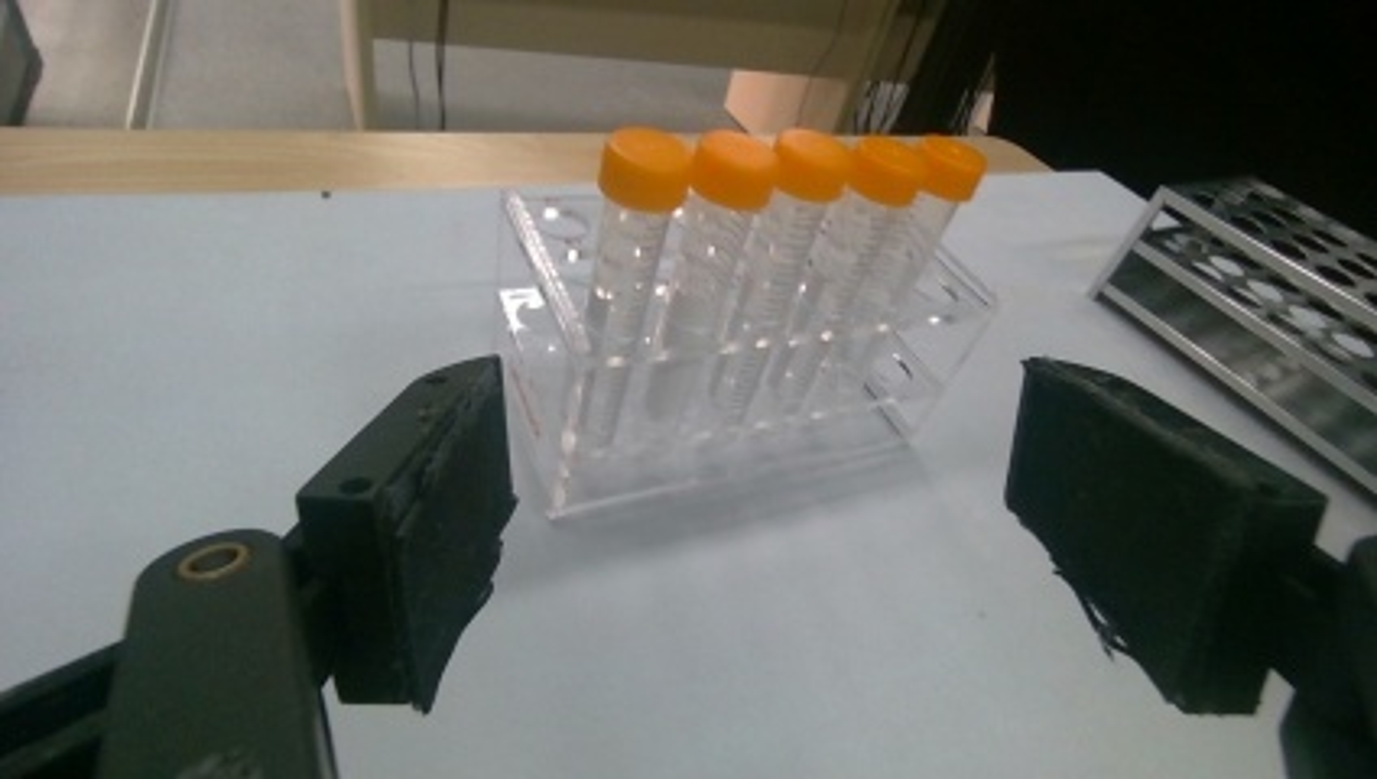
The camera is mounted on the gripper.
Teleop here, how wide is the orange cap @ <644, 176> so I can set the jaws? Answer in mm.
20 mm
